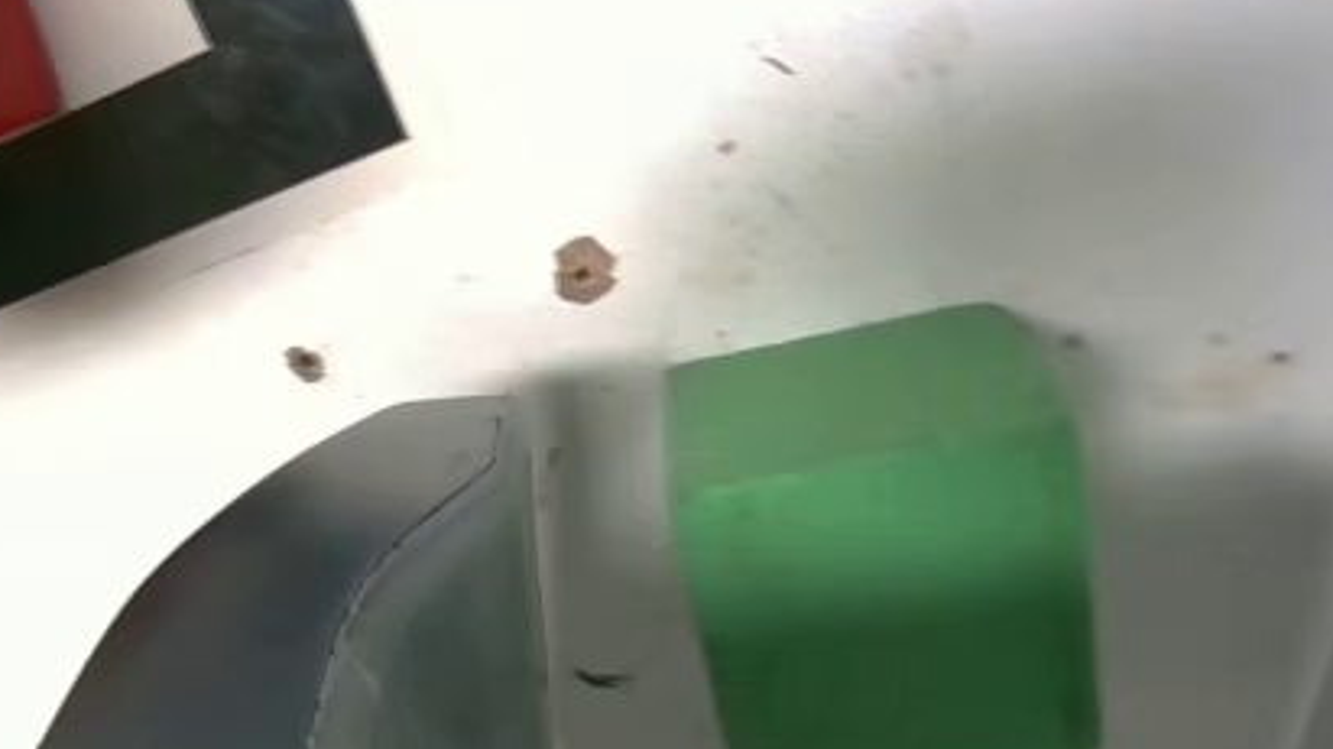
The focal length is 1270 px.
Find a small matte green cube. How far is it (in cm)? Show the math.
Position in the image: (880, 478)
Edges: (690, 581), (1085, 525)
Size in pixels = √((1085 − 690)² + (581 − 525)²) = 399 px
Actual size ≈ 3.9 cm
Depth = focal length × actual size / size in pixels = 1270 × 3.9 / 399 = 12.4 cm
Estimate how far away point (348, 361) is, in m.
0.166
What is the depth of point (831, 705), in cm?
13.2
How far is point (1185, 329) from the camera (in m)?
0.153
